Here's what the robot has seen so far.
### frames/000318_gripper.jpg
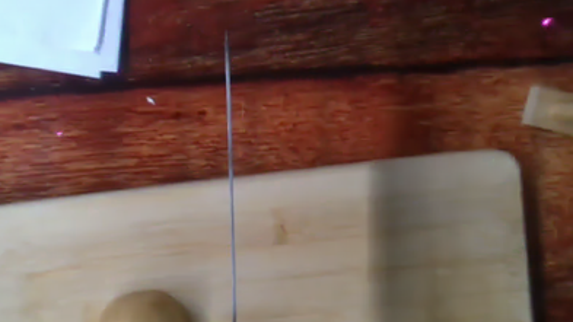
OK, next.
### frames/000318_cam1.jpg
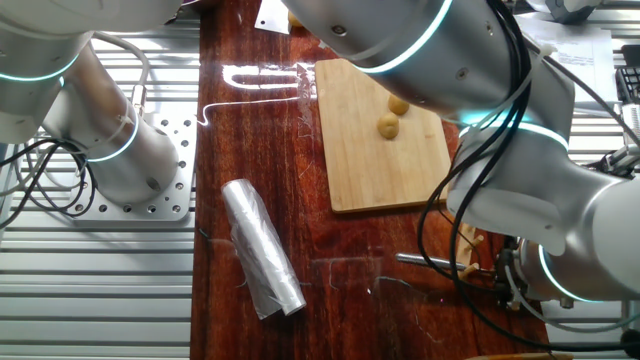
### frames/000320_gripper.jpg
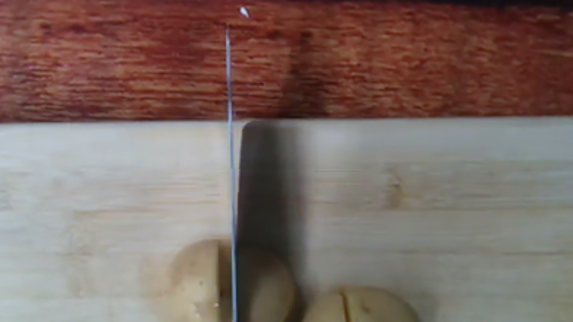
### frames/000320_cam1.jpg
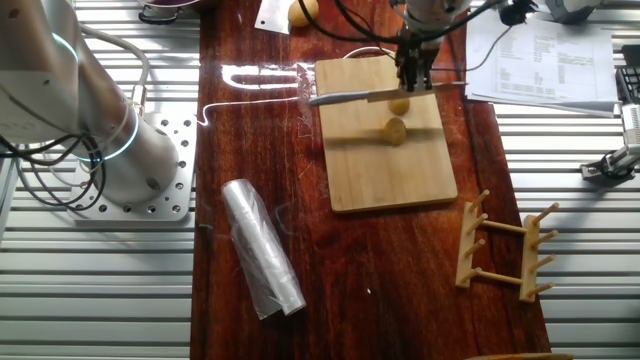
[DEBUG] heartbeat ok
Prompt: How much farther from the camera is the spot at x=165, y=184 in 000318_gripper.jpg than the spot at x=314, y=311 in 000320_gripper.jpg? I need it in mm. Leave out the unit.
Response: 73

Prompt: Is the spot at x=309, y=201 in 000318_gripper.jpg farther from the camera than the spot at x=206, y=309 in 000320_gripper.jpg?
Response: Yep

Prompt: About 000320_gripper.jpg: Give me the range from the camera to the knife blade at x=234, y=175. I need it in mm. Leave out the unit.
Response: 282

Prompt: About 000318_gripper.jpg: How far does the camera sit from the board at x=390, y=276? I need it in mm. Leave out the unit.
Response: 362

